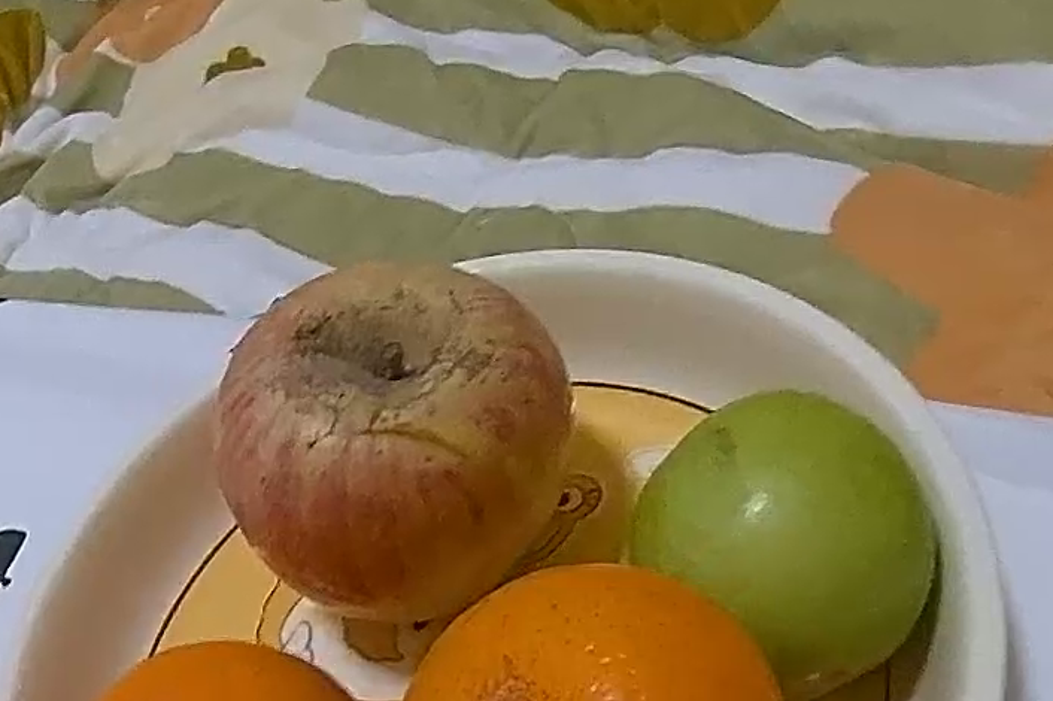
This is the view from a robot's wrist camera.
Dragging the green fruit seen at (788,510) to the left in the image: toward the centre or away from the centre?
Toward the centre
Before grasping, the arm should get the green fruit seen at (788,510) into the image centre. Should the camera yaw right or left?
Right
